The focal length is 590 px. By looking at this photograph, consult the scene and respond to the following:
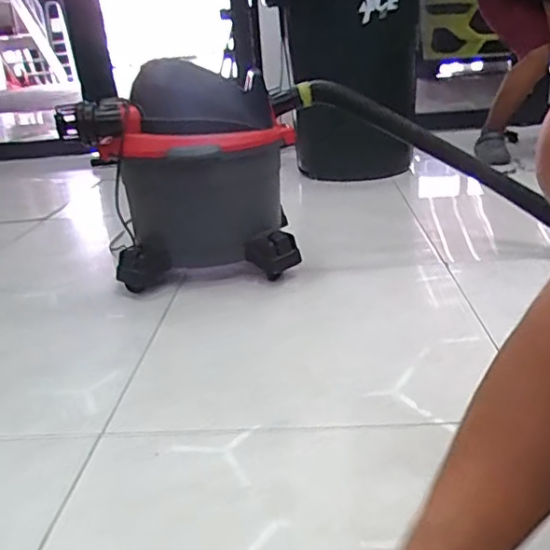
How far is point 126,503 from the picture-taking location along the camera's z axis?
68.1 cm

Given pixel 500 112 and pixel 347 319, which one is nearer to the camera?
pixel 347 319

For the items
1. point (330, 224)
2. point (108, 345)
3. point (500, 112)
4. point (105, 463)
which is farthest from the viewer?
point (500, 112)

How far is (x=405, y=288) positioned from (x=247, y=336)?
389mm

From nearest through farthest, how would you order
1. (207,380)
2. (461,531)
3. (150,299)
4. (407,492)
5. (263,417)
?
(461,531) < (407,492) < (263,417) < (207,380) < (150,299)

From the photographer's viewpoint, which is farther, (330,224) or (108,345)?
(330,224)

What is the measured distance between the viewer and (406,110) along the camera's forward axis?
2.333 m

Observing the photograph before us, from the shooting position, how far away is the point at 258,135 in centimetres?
125.0

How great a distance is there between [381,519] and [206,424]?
291mm

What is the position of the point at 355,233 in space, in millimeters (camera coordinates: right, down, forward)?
(216, -111, 1570)

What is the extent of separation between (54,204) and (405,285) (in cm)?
203.8

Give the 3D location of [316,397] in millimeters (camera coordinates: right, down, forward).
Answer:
(62, 184, 879)

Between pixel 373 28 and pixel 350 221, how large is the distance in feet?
2.568

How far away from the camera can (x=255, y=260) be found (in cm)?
126.4

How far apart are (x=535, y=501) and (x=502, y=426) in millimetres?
51

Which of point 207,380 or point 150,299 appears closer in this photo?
point 207,380

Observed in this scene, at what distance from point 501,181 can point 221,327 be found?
72.2 centimetres

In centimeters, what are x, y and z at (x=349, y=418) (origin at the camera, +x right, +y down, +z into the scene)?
(10.4, 20.1, 82.5)

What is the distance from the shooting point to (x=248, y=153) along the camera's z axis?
1.225 metres

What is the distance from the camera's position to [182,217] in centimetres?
137.3

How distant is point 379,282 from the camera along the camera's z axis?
1306 millimetres

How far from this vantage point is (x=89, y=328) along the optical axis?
3.843ft

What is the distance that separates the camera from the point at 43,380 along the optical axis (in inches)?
39.01
